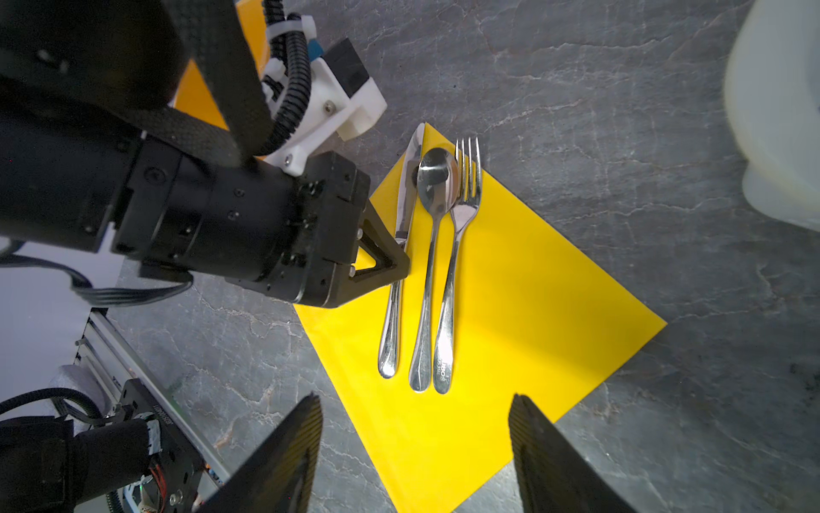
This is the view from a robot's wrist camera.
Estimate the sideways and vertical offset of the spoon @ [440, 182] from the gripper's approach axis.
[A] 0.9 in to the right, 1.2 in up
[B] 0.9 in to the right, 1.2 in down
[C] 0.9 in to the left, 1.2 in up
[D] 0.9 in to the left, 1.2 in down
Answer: [A] 0.9 in to the right, 1.2 in up
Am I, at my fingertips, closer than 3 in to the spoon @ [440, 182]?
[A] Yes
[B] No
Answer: [B] No
